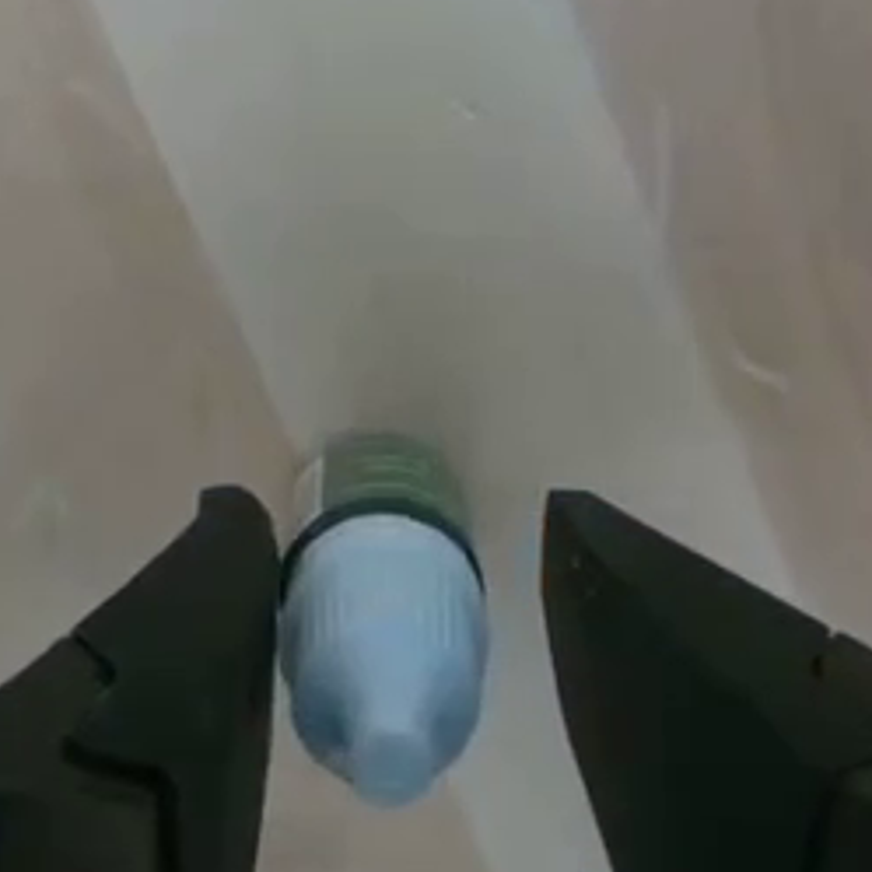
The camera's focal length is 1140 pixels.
**The white cap located at (x=386, y=593): how wide?
(A) 0.6 inches
(B) 1.3 inches**
A

